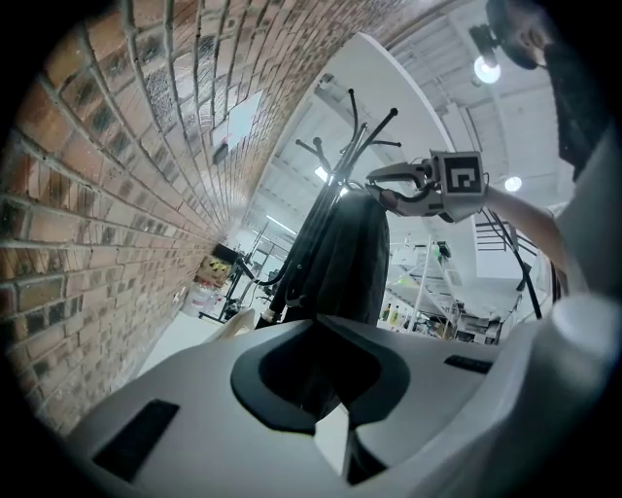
- Which one's further back, the surface at (194, 137) or the surface at (179, 264)?
A) the surface at (194, 137) B) the surface at (179, 264)
- B) the surface at (179, 264)
- Could you check which is nearer to the camera, the surface at (426, 229) or the surface at (408, 281)?
A) the surface at (408, 281) B) the surface at (426, 229)
- A) the surface at (408, 281)
- Please compute the straight-line distance between the surface at (408, 281) and the surface at (261, 155).
A) 0.69 metres B) 0.40 metres C) 2.07 metres D) 1.20 metres
- C) 2.07 metres
- How far are the surface at (206, 251) and the surface at (426, 229) from each other?
A) 3.58 metres B) 1.64 metres C) 7.82 metres D) 0.75 metres
- A) 3.58 metres
- closest to cam between the surface at (206, 251) and the surface at (215, 245)?
A) the surface at (206, 251) B) the surface at (215, 245)
- A) the surface at (206, 251)
